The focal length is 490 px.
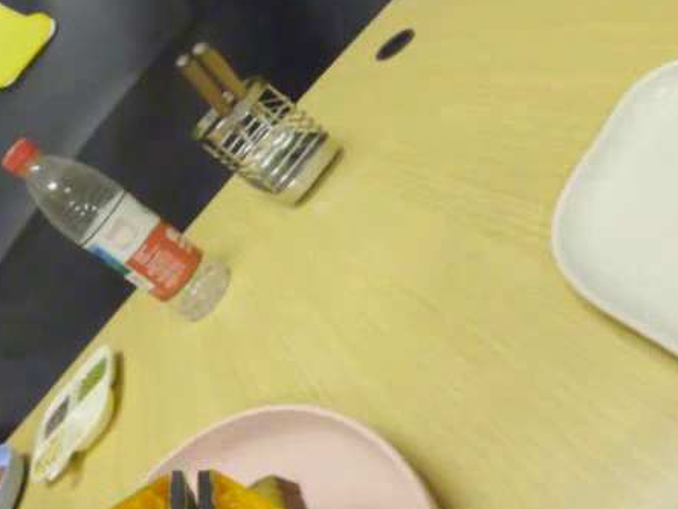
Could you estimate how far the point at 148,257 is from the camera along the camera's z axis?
1.242 feet

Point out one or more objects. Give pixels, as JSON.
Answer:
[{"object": "round pink plate", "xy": [344, 480]}]

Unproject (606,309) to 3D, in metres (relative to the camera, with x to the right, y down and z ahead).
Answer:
(0.093, 0.020, 0.148)

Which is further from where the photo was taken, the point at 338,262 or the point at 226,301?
the point at 226,301

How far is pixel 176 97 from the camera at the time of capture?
0.71 meters

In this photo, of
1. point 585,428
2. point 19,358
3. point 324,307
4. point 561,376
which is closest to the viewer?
point 585,428

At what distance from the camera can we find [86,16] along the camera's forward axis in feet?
2.01

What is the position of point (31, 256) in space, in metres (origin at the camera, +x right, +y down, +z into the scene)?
(-0.482, 0.002, 0.671)

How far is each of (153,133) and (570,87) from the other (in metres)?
0.62

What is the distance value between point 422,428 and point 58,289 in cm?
70.4

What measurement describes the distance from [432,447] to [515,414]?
0.04 m

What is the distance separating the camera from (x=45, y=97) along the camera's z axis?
24.53 inches

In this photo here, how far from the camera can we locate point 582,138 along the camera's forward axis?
0.25 metres

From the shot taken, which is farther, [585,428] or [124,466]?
[124,466]

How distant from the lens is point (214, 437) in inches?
8.99

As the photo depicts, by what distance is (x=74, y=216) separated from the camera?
1.136 feet

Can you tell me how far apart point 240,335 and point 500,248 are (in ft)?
0.69

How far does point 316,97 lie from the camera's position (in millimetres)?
635
